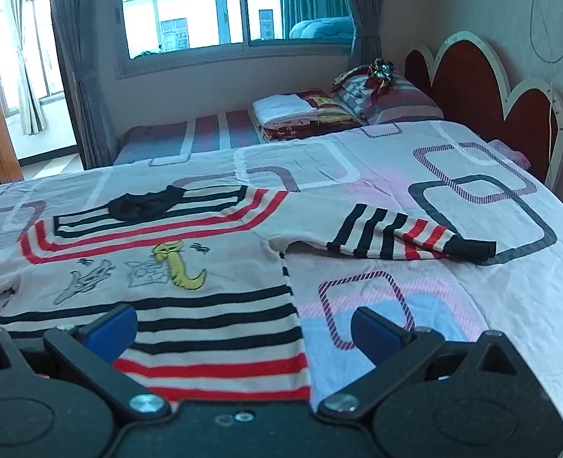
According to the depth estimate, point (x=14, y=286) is 1.3 feet from the camera.
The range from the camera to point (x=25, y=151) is 9.7 feet.
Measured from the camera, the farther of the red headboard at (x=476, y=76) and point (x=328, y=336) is the red headboard at (x=476, y=76).
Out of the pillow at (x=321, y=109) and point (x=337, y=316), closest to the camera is point (x=337, y=316).
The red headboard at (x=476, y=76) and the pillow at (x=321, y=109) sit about 3.1 feet from each other.
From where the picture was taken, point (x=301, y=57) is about 6.8 feet away.
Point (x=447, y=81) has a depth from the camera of 5.7 feet.
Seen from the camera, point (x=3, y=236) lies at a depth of 1.7 feet.
